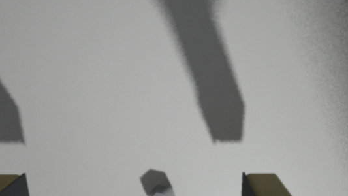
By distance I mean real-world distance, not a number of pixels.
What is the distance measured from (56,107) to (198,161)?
0.071m

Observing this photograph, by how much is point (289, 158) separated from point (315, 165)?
0.51 inches

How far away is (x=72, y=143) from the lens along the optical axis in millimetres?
112

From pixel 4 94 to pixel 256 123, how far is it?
115 millimetres

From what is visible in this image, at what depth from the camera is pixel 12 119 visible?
110 millimetres

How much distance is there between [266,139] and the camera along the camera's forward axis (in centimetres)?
10.8

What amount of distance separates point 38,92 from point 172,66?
2.43 inches

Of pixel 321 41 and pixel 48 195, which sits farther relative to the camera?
pixel 48 195

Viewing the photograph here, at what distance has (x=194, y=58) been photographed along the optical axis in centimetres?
10.0

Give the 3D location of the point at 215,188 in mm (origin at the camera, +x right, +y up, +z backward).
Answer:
(21, -45, -115)

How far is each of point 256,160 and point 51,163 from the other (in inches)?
3.91

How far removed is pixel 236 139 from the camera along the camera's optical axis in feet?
0.355

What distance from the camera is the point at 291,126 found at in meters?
0.106

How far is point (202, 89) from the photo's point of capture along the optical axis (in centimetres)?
10.3

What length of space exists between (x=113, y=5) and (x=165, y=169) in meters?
0.077

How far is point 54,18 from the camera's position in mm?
98

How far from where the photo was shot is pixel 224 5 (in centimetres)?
9.4

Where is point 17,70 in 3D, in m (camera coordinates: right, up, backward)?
(-0.069, 0.012, -0.105)

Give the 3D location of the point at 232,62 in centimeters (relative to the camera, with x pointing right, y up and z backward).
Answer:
(2.5, 1.5, -10.0)
